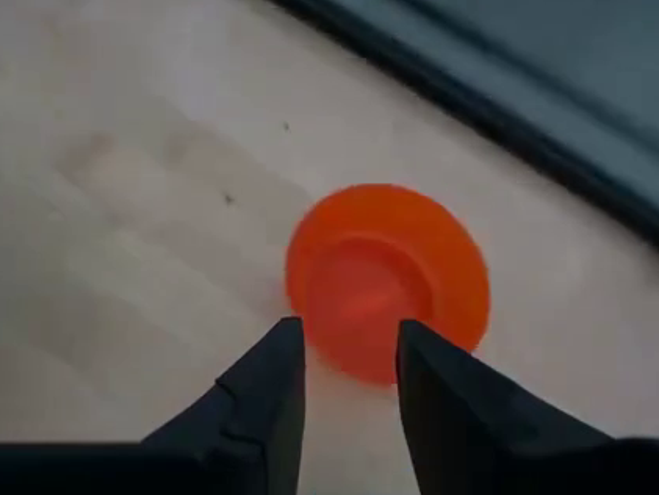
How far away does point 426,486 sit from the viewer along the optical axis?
0.086 metres

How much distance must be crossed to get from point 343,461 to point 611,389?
0.617 ft

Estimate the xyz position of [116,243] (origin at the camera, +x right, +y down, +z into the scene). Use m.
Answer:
(-0.133, -0.002, 0.309)

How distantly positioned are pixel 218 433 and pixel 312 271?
0.267m

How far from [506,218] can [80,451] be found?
37.7 cm

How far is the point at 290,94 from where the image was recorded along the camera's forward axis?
380 mm

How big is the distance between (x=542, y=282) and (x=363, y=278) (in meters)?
0.130

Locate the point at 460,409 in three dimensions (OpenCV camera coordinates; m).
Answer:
(0.018, 0.022, 0.071)

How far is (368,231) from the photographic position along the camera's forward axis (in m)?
0.339

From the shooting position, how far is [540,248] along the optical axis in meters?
0.377

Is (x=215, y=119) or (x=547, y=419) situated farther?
(x=215, y=119)

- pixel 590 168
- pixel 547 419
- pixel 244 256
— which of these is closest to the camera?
pixel 547 419

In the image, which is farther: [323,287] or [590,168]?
[590,168]

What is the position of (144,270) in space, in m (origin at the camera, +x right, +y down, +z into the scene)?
(-0.114, 0.014, 0.306)

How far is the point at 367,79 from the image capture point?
402 millimetres

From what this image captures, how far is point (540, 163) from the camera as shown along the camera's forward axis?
39.8cm

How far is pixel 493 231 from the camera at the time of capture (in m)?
0.374

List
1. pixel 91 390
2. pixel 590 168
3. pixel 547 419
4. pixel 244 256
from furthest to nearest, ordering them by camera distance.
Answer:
pixel 590 168
pixel 244 256
pixel 91 390
pixel 547 419

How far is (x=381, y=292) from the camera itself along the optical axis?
33.3 cm

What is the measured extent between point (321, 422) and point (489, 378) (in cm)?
23.4

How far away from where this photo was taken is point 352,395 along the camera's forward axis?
1.003 ft

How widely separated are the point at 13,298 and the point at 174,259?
9.5 centimetres
